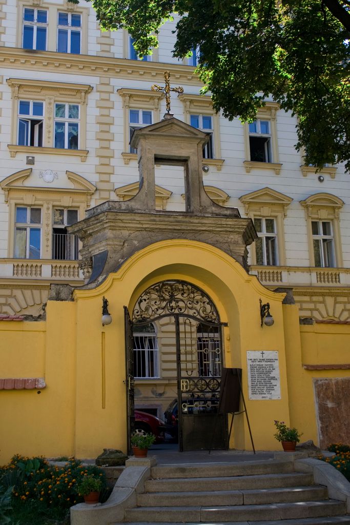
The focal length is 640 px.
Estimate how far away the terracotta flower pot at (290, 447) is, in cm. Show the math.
Opposite edges: (281, 444), (296, 444)
Actual size ~ 28.5 cm
Size in the image = 296 - 281 = 15 px
Distance from the camera = focal length * actual size / size in the image = 640 * 28.5 / 15 = 1216.0 cm
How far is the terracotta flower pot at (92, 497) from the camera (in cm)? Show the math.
Opposite edges: (83, 497), (99, 497)
Actual size ~ 23.4 cm
Size in the image = 99 - 83 = 16 px
Distance from the camera = focal length * actual size / size in the image = 640 * 23.4 / 16 = 936.0 cm
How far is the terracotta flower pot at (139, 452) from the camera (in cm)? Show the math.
Opposite edges: (132, 451), (147, 451)
Actual size ~ 26.3 cm
Size in the image = 147 - 132 = 15 px
Distance from the camera = focal length * actual size / size in the image = 640 * 26.3 / 15 = 1122.1 cm
